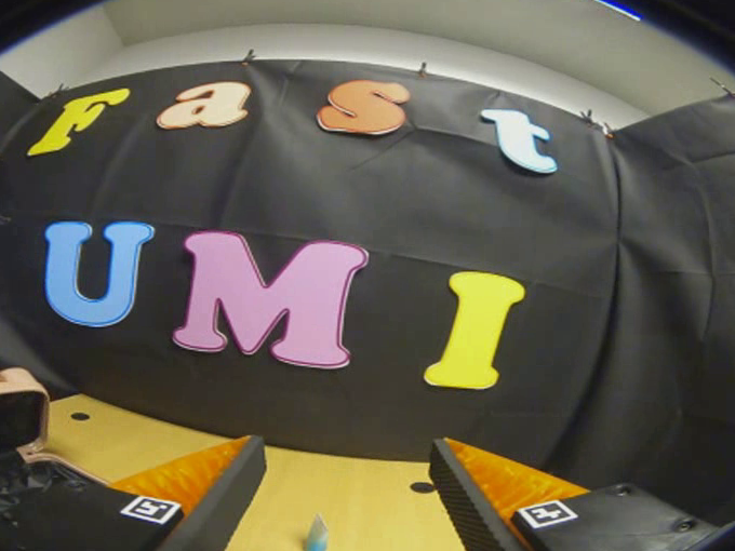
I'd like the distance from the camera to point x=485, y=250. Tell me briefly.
I'd estimate 25.1 inches.
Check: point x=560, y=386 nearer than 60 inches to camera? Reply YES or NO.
YES
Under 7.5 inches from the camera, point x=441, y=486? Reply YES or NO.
YES
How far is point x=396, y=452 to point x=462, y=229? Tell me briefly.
Around 22.3 inches, point to point.
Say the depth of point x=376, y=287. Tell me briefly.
Depth: 24.7 inches.
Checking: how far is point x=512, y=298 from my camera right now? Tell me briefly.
Point x=512, y=298 sits about 25.2 inches away.
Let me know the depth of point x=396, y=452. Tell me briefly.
Point x=396, y=452 sits about 25.0 inches away.
